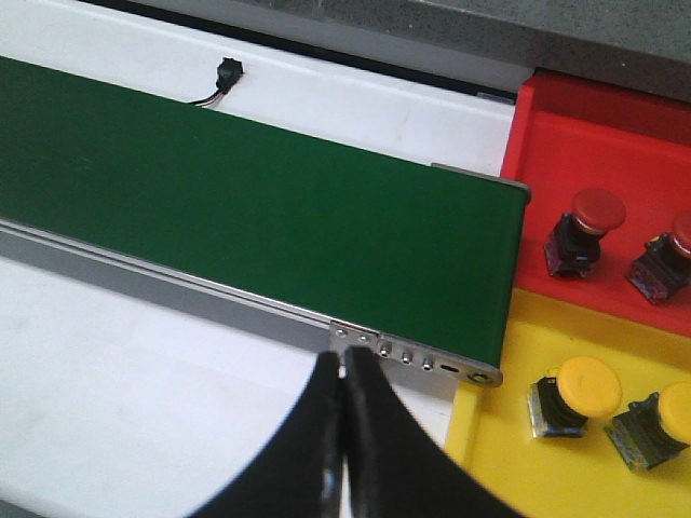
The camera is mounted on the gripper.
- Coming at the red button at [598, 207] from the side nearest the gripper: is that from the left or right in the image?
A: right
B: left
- B
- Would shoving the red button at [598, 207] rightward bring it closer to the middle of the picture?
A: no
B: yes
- A
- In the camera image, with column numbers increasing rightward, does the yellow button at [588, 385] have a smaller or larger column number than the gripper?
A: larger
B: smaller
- A
